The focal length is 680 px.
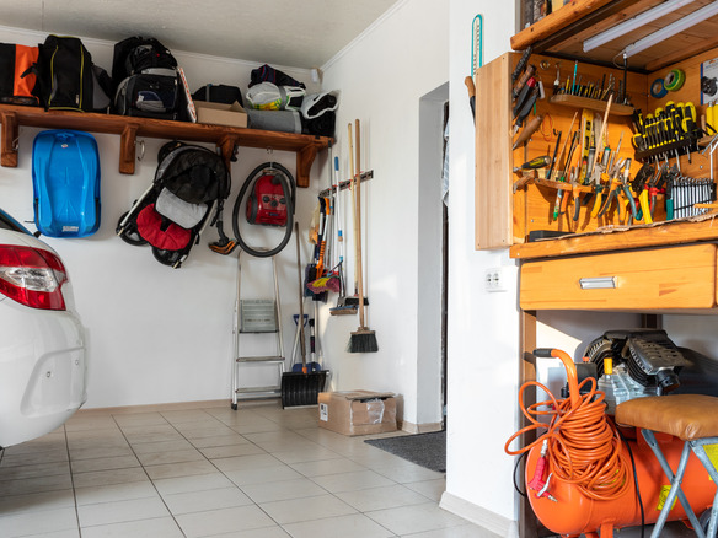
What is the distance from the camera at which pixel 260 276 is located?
5569mm

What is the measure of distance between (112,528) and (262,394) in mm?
3146

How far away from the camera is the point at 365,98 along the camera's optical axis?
497cm

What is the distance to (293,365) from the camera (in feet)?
18.2

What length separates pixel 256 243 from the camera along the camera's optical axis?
5.55m

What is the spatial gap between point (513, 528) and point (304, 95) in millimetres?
4012

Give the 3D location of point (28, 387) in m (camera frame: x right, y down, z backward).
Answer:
(-1.11, 0.40, -2.29)

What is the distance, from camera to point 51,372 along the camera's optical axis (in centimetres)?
236

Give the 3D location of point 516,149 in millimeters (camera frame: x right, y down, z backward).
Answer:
(542, -411, -2324)

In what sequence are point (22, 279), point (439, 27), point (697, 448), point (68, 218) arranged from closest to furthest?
point (697, 448)
point (22, 279)
point (439, 27)
point (68, 218)

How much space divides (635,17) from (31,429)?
94.2 inches

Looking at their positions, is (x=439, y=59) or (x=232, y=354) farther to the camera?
(x=232, y=354)

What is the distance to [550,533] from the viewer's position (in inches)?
88.2

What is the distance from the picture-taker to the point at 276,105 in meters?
5.35

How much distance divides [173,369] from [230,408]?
53cm

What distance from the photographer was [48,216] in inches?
187

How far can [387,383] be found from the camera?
452 centimetres

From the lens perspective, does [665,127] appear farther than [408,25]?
No

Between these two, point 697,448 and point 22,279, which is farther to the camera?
point 22,279

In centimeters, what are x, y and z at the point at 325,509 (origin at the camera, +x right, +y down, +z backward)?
(-13, 91, -258)

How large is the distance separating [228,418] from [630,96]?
11.2ft

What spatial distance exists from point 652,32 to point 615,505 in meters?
1.49

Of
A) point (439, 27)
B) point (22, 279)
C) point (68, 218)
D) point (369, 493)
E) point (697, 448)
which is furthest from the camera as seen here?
point (68, 218)
